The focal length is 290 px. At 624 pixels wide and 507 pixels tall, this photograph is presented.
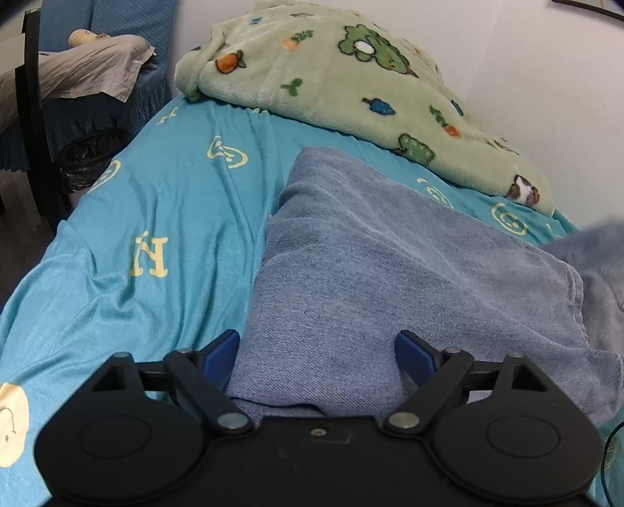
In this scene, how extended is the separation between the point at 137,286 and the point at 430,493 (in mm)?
206

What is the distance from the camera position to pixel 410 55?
1.765ft

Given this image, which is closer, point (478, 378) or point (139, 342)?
point (478, 378)

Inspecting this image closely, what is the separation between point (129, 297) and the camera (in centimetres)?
16.9

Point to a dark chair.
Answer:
(35, 117)

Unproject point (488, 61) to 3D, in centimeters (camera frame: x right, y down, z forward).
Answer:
(71.2, -86.9, 82.8)

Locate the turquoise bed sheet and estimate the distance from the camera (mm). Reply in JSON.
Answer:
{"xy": [156, 218], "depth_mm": 225}

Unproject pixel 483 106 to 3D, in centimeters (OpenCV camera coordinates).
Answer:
(67.5, -66.4, 91.6)

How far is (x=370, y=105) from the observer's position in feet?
1.470

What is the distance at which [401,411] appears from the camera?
0.063 metres

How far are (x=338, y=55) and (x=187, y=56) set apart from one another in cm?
28.6

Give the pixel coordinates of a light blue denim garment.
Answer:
[371,265]

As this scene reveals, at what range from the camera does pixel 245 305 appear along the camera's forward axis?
191 millimetres

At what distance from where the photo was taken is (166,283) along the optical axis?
0.186 meters

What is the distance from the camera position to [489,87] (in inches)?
33.93

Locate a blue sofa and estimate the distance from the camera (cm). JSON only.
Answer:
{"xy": [144, 97], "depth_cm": 58.7}

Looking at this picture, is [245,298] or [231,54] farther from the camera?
[231,54]

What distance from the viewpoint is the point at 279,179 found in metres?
0.306

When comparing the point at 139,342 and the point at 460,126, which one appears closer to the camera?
the point at 139,342

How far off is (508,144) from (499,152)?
21.4cm

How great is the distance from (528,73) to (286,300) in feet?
3.806
